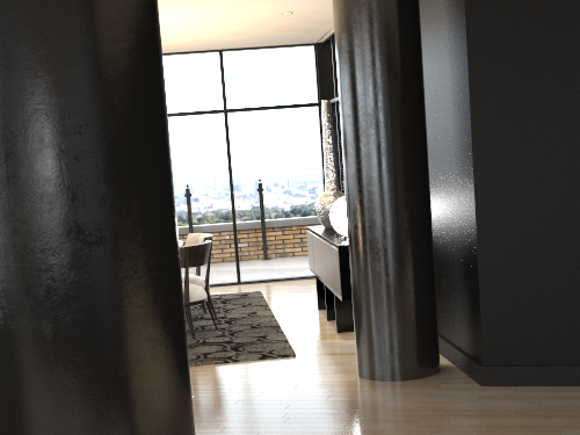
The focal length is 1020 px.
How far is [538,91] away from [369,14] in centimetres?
115

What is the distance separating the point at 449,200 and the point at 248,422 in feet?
6.83

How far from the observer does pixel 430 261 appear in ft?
21.7

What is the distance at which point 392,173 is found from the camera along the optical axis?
6.45 m

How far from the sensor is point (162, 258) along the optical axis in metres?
3.07

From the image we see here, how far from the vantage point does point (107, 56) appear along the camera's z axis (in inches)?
115

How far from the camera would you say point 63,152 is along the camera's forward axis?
2831 millimetres

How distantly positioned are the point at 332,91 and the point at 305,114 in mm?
480

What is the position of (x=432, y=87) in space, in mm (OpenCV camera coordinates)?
(970, -882, 7051)

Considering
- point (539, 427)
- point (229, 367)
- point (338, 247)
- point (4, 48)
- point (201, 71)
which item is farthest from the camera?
point (201, 71)

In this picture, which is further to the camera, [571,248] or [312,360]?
[312,360]

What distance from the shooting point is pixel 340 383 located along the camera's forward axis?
6593 millimetres

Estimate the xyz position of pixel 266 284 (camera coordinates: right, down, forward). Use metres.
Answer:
(-0.28, 0.79, 11.89)

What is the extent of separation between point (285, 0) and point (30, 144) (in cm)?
593

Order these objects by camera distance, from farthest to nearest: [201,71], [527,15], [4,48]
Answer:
[201,71], [527,15], [4,48]

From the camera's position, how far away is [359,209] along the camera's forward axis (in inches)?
258

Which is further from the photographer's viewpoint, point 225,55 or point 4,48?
point 225,55

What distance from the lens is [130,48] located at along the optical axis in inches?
117

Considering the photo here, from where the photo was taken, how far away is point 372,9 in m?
6.39

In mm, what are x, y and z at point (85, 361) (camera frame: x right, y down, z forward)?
(-577, 406, 2869)

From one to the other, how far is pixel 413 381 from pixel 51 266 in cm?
407

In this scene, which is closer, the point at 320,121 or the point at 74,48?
the point at 74,48

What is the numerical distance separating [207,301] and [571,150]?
385 cm
